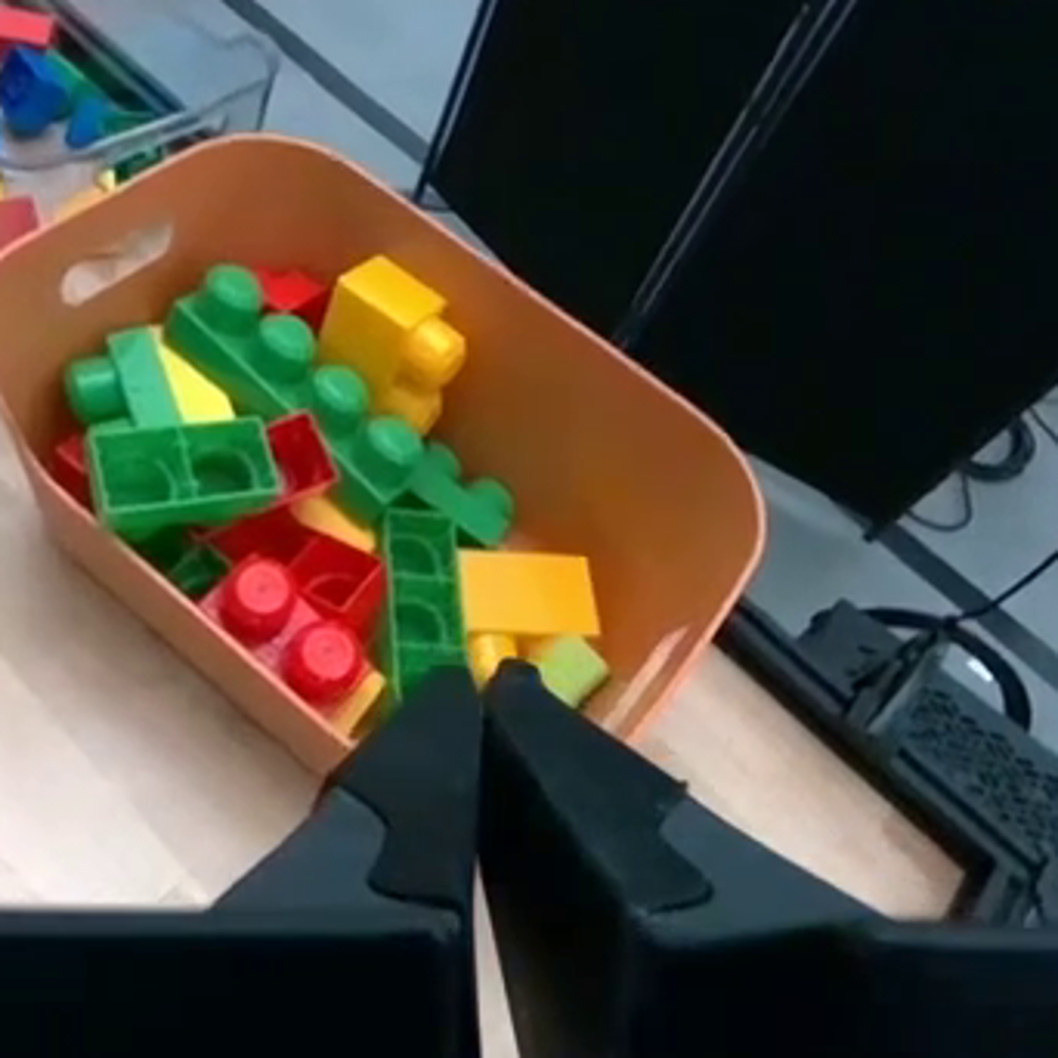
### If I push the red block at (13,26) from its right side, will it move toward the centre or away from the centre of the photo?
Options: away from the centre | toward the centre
away from the centre

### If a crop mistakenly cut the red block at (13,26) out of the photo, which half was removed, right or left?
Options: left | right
left

